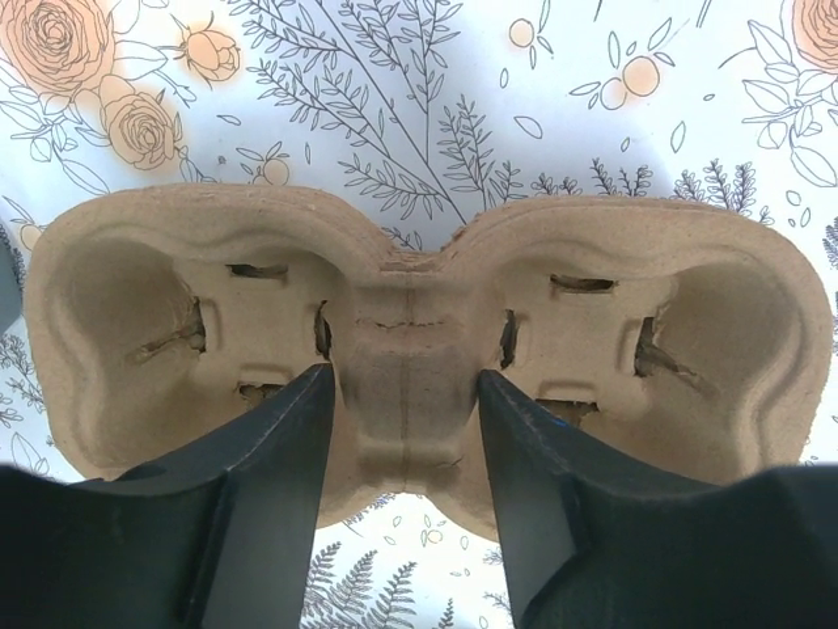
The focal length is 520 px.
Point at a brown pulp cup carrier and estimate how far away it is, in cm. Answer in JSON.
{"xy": [668, 324], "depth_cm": 16.5}
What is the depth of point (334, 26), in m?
0.173
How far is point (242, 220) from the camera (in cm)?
12.7
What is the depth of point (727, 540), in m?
0.039
